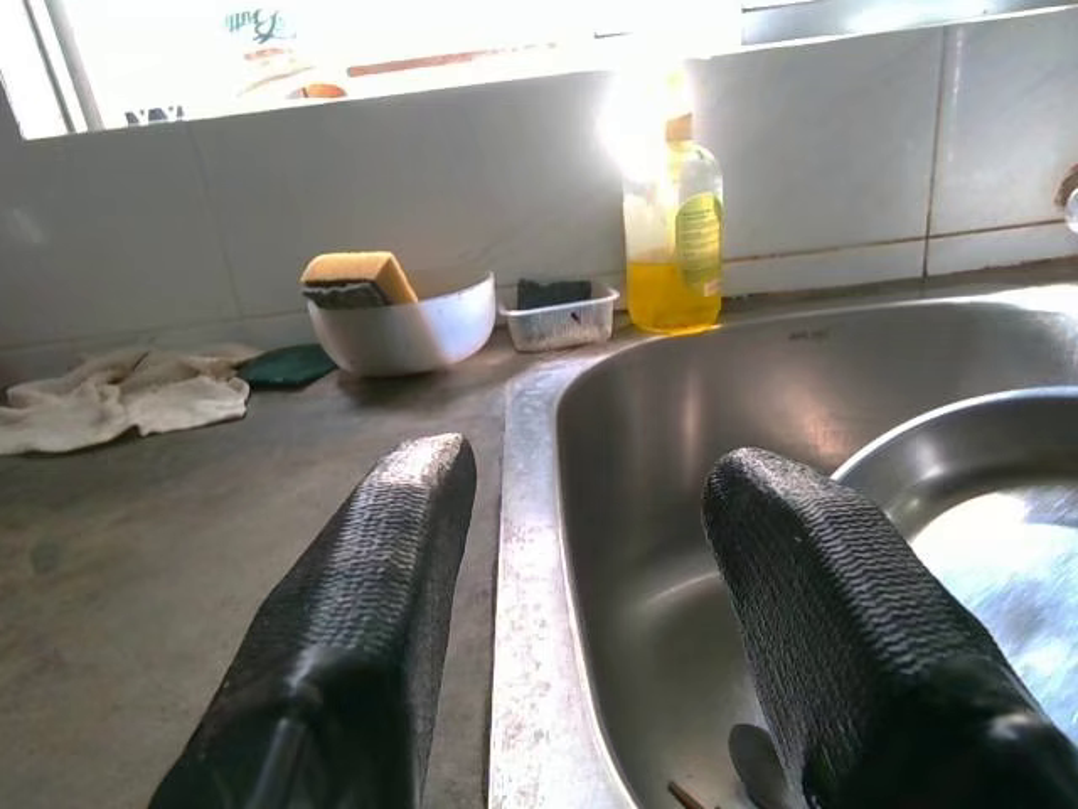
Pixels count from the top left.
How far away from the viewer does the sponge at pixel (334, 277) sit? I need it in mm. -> 457 mm.
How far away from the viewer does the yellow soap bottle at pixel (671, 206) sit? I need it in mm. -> 497 mm.
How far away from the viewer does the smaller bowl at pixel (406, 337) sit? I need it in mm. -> 471 mm.
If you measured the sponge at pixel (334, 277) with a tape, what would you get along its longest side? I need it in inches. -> 2.8 in.
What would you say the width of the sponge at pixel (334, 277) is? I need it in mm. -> 34 mm.
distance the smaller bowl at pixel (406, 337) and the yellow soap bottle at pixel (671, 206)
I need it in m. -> 0.212 m.
